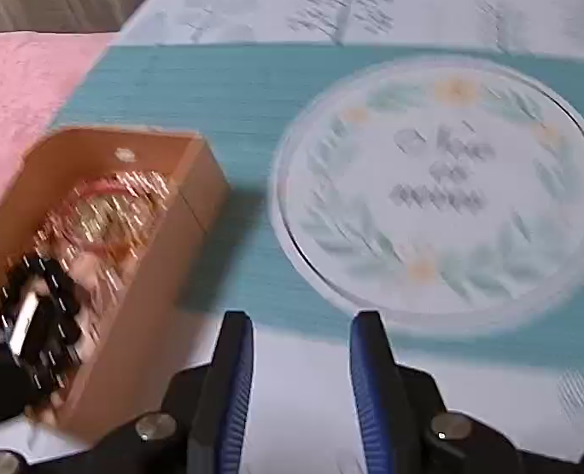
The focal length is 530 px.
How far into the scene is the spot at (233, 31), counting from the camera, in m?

Approx. 0.416 metres

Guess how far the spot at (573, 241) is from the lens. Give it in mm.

Approx. 249 millimetres

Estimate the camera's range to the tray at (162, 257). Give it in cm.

Approx. 26.6 centimetres

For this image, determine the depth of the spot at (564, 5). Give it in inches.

Approx. 13.9 inches

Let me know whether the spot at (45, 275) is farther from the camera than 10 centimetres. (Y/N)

Y

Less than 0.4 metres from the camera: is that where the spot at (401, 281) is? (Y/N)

Y

